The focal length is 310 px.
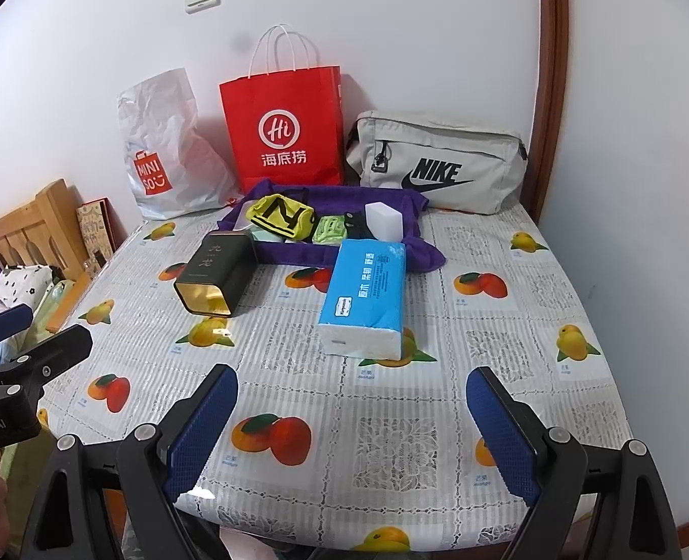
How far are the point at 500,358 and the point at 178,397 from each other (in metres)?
0.383

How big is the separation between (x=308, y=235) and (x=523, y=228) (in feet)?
1.364

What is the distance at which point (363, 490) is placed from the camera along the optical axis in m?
0.233

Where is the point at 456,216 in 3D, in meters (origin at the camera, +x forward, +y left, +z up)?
(0.574, -0.219, 0.125)

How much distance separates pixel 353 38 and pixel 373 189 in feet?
1.164

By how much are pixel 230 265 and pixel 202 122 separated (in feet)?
1.630

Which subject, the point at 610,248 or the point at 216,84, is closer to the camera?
the point at 610,248

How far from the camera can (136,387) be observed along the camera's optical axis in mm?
318

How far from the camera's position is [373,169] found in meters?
0.584

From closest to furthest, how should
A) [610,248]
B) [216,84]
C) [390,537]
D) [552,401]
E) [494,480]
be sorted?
1. [390,537]
2. [494,480]
3. [552,401]
4. [610,248]
5. [216,84]

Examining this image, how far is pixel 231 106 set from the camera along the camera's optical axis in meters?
0.530

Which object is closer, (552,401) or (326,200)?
(552,401)

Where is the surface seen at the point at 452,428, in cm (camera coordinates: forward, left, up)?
(27.2, -10.7, -14.8)

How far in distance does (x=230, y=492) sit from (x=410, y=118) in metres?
0.640

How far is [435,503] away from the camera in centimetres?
21.7

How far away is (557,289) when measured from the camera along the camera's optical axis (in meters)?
0.410

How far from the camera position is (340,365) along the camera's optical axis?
1.120ft

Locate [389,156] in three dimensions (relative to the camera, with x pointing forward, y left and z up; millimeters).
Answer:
(564, -86, 239)

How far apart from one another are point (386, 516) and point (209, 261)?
0.369 metres

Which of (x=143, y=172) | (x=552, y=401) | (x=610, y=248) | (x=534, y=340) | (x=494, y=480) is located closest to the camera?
(x=494, y=480)

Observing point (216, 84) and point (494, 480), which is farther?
point (216, 84)

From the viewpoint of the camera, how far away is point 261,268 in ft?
1.576

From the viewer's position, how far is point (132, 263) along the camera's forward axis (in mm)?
521
